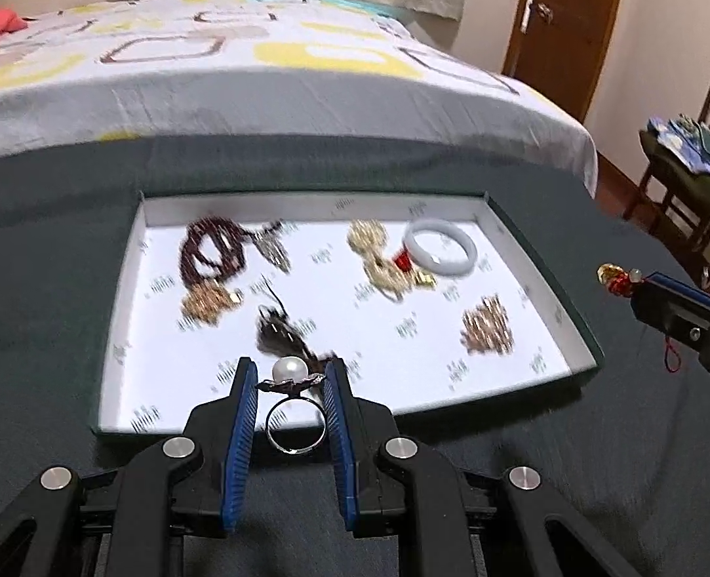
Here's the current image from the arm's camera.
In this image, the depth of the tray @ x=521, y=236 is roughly 34 centimetres.
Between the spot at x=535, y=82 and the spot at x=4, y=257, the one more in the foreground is the spot at x=4, y=257.
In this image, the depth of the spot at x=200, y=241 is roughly 30 centimetres.
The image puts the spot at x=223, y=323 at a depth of 25 centimetres.
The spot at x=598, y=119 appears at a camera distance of 221 centimetres.
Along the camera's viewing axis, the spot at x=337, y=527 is 18 centimetres out.
